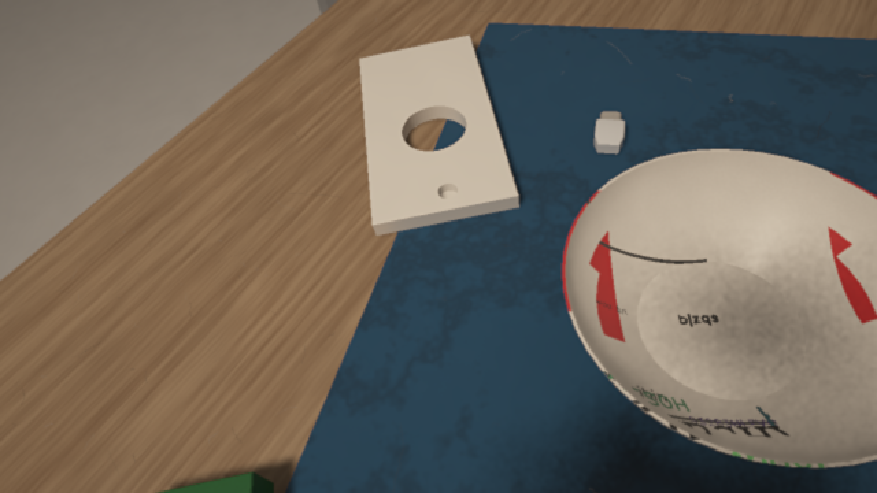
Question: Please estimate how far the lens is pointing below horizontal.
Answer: About 53°

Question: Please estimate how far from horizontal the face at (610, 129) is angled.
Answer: About 1°

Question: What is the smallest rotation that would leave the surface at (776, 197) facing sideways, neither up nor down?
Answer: About 38°

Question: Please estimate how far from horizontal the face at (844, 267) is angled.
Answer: About 45°

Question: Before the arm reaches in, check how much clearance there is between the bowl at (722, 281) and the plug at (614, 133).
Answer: About 0.052 m

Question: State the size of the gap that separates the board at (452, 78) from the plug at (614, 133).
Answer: About 0.048 m

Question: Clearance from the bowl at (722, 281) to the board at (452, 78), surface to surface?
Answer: About 0.050 m

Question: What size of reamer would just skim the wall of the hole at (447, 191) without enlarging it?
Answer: About 0.010 m

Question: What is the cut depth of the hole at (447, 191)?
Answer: About 0.006 m

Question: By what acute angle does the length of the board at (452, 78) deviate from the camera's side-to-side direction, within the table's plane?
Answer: About 82°

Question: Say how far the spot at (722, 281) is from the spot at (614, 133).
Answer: About 0.096 m

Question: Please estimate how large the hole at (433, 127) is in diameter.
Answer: About 0.037 m

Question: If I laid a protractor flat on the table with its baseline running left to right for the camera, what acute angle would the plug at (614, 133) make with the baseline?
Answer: About 76°

